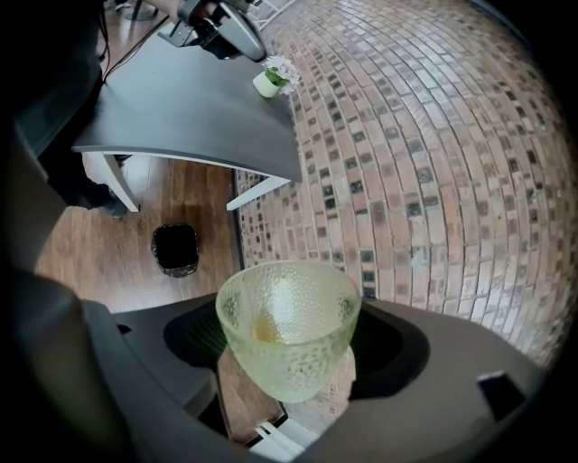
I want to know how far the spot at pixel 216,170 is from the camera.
About 106.9 centimetres from the camera.
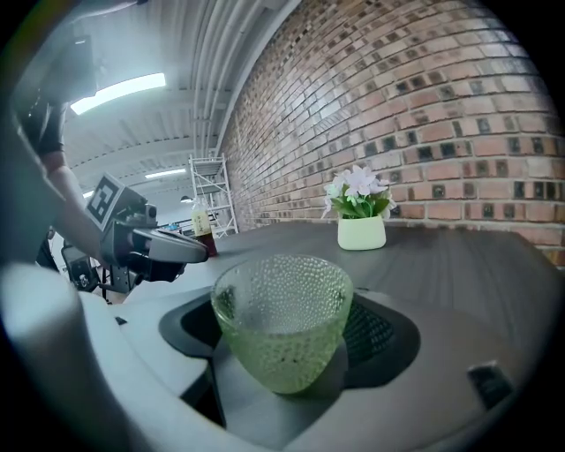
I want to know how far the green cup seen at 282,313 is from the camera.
About 10.0 centimetres from the camera.
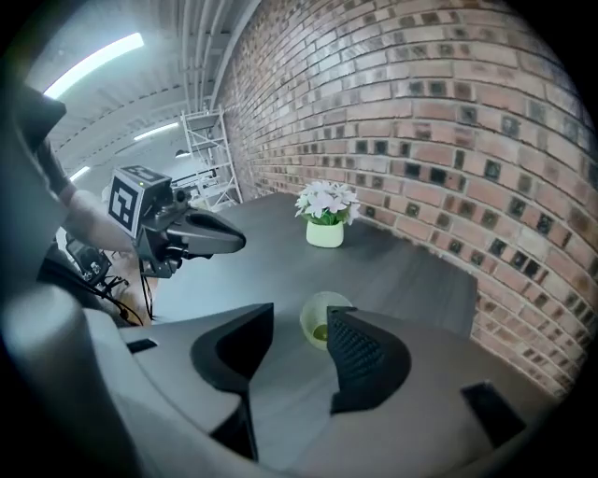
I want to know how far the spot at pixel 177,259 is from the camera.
About 17.0 centimetres from the camera.
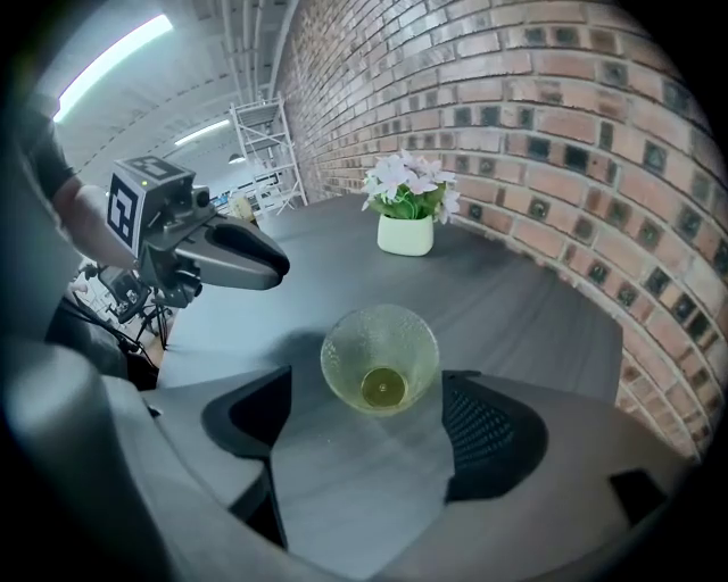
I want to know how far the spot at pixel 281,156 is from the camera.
About 246.4 centimetres from the camera.
